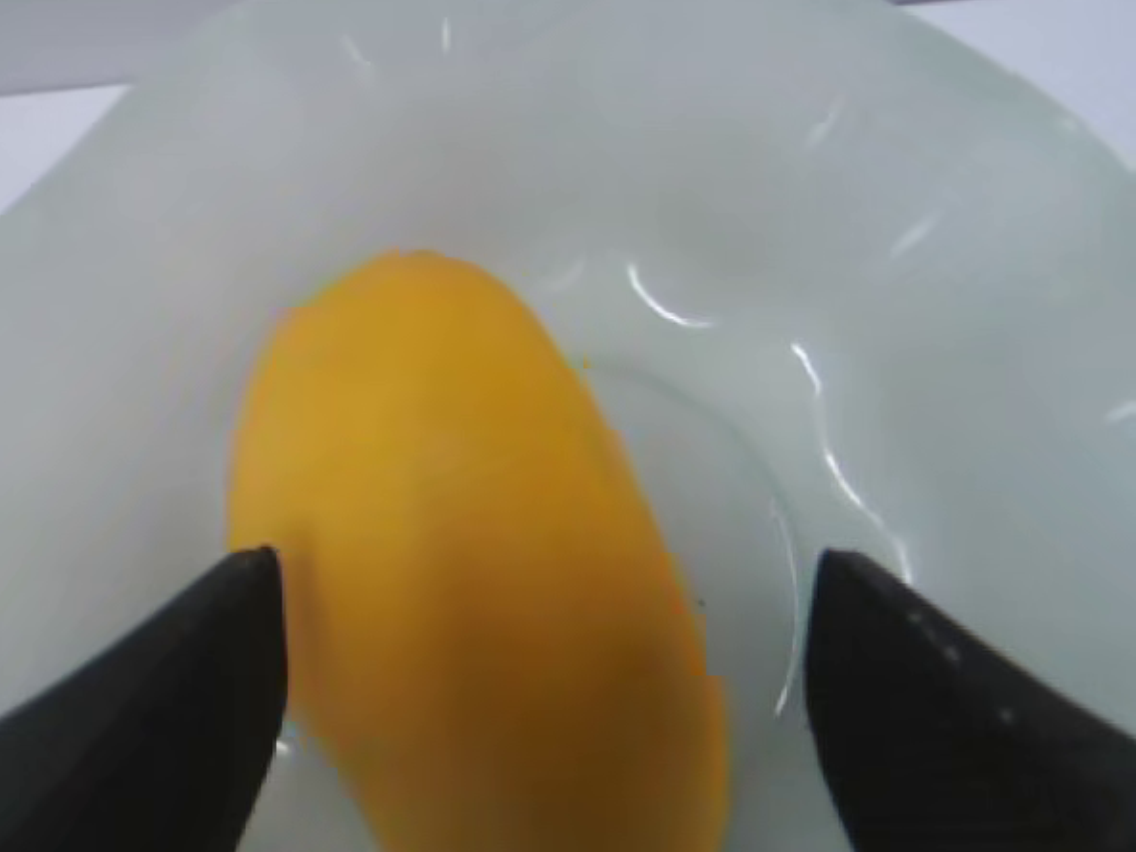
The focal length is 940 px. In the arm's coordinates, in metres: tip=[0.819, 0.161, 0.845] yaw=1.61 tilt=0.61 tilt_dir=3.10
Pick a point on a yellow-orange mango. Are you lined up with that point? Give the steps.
Yellow-orange mango: at (465, 572)
Going straight down, the gripper lands at: (540, 644)
Gap right in the picture ≈ -0.010 m
Gap up in the picture ≈ 0.009 m
Picture right, in the arm's axes = (cos(yaw), sin(yaw)) = (cos(1.61), sin(1.61)) = (-0.039, 0.999)
Picture up, in the arm's axes = (-sin(yaw), cos(yaw)) = (-0.999, -0.039)
Move = gap right · picture right + gap up · picture up = -0.010 · (-0.039, 0.999) + 0.009 · (-0.999, -0.039) = (-0.009, -0.010) m
Target = tip + move = (0.819, 0.161) + (-0.009, -0.010) = (0.810, 0.151) m
Length of the move = √((-0.009)² + (-0.010)²) = 0.013 m
Lined up (within 0.02 m)? 0.013 < 0.02, so yes
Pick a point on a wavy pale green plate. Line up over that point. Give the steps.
Wavy pale green plate: at (868, 227)
Going straight down, the gripper lands at: (540, 644)
Gap right in the picture ≈ 0.059 m
Gap up in the picture ≈ 0.070 m
Picture right, in the arm's axes = (cos(yaw), sin(yaw)) = (cos(1.61), sin(1.61)) = (-0.039, 0.999)
Picture up, in the arm's axes = (-sin(yaw), cos(yaw)) = (-0.999, -0.039)
Move = gap right · picture right + gap up · picture up = 0.059 · (-0.039, 0.999) + 0.070 · (-0.999, -0.039) = (-0.072, 0.056) m
Target = tip + move = (0.819, 0.161) + (-0.072, 0.056) = (0.747, 0.217) m
Length of the move = √((-0.072)² + 0.056²) = 0.091 m
Lined up to begin with (within 0.02 m)? 0.091 ≥ 0.02, so no
